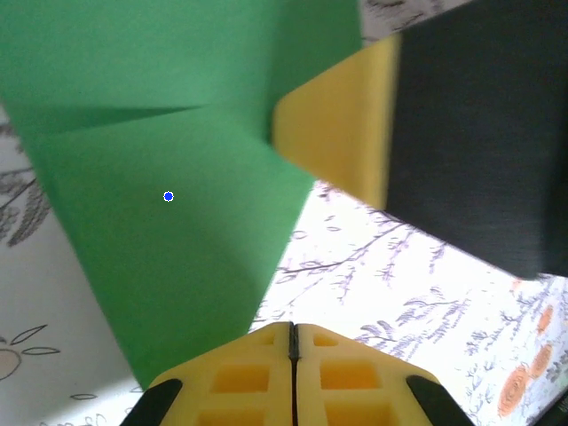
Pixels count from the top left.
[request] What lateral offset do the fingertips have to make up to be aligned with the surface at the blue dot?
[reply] Left by 3.2 cm.
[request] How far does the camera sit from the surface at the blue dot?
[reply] 8.9 cm.
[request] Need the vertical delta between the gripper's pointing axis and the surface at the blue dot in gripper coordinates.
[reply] Up by 3.7 cm.
